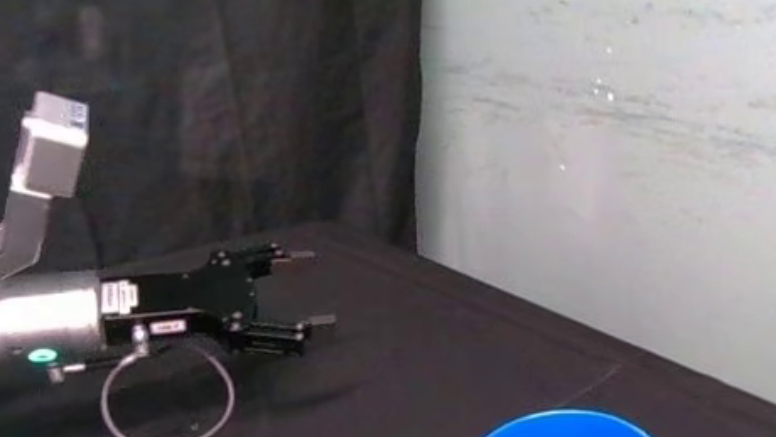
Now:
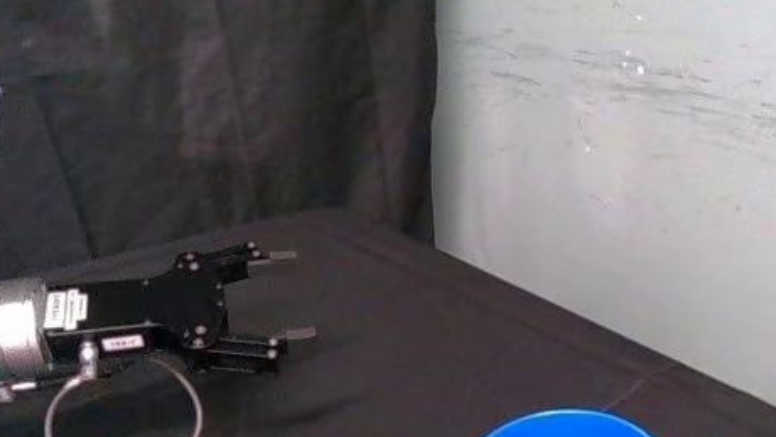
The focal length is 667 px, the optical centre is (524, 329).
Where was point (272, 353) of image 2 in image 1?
[299, 336]
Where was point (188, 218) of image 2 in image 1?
[190, 230]
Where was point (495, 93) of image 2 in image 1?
[475, 117]
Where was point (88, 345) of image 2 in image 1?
[139, 327]
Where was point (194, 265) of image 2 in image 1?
[226, 261]
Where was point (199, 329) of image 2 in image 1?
[236, 314]
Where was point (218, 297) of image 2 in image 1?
[249, 289]
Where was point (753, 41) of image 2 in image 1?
[709, 72]
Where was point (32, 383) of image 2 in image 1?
[82, 365]
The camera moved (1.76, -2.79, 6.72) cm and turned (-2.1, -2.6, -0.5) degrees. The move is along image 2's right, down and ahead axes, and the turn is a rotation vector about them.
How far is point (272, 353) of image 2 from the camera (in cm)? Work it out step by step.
Same point in image 1: (299, 336)
Lens distortion: small
With the camera's turn undone = (299, 336) rotated by (2.1, 2.6, 0.5) degrees = (332, 310)
Shift in x = 332 - 272 = 60 px
Pixels from centre = 332 - 524 = -192 px
Depth = (focal length * move right - pixels from centre * move ahead) / shift = (667 * 1.76 - (-192) * 6.72) / 60 = (1173.92 - (-1290.24)) / 60 = 2464.16 / 60 = 41.1 cm
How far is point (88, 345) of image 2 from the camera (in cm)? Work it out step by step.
Same point in image 1: (139, 327)
Lens distortion: small
With the camera's turn undone = (139, 327) rotated by (2.1, 2.6, 0.5) degrees = (178, 300)
Shift in x = 178 - 88 = 90 px
Pixels from centre = 178 - 524 = -346 px
Depth = (focal length * move right - pixels from centre * move ahead) / shift = (667 * 1.76 - (-346) * 6.72) / 90 = (1173.92 - (-2325.12)) / 90 = 3499.04 / 90 = 38.9 cm
